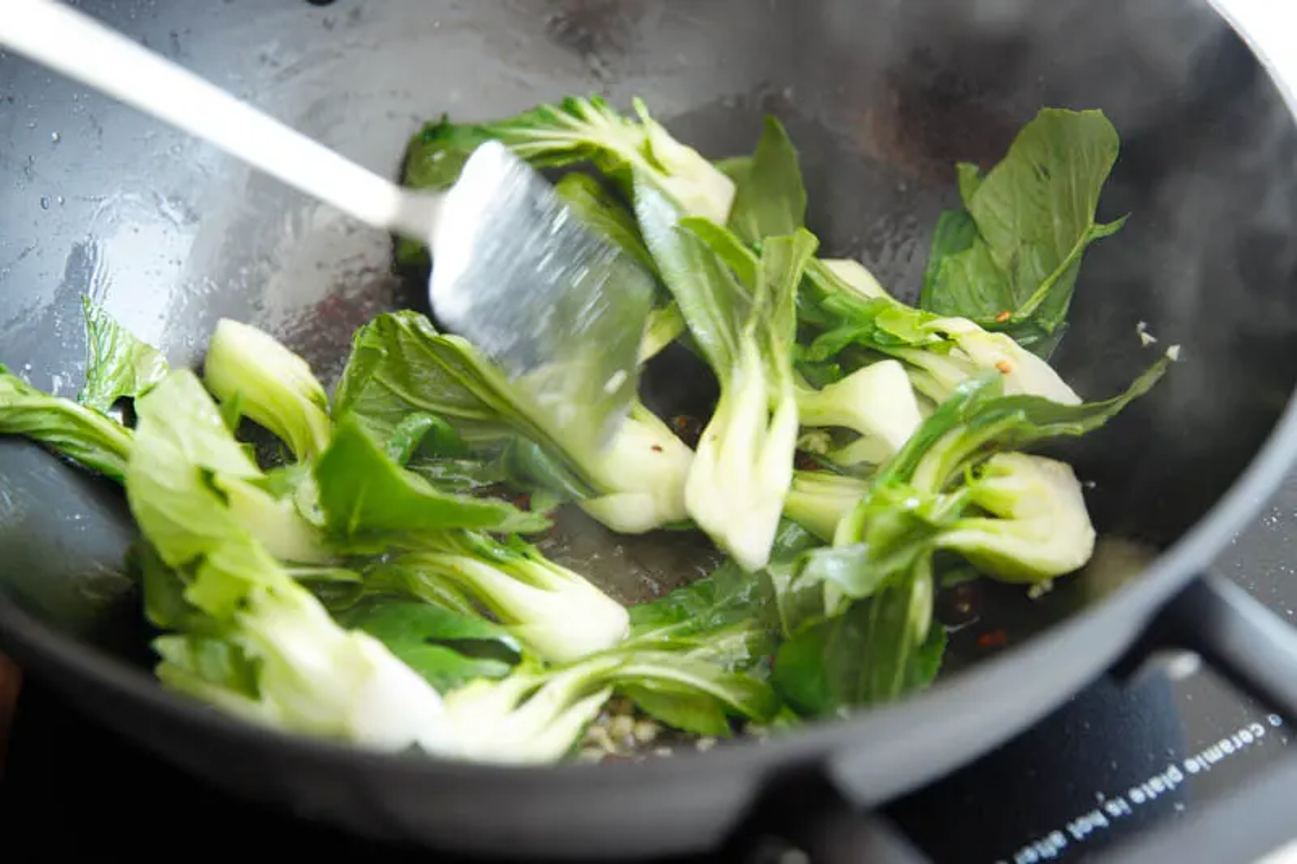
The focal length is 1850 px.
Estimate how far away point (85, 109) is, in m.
0.593
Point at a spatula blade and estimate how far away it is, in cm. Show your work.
Position in the image: (542, 294)
Edge pixels: (464, 167), (620, 420)
Apparent size = sqrt((620 - 464)^2 + (420 - 167)^2) = 297 px
True size ≈ 9.2 cm
Depth = focal length * true size / apparent size = 1850 * 9.2 / 297 = 57.3 cm
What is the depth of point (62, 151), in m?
0.587
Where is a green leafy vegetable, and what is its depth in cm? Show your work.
Position in the image: (740, 365)
Edge pixels: (714, 226), (759, 566)
Apparent size = sqrt((759 - 714)^2 + (566 - 226)^2) = 343 px
True size ≈ 10.6 cm
Depth = focal length * true size / apparent size = 1850 * 10.6 / 343 = 57.2 cm
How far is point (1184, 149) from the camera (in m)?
0.570
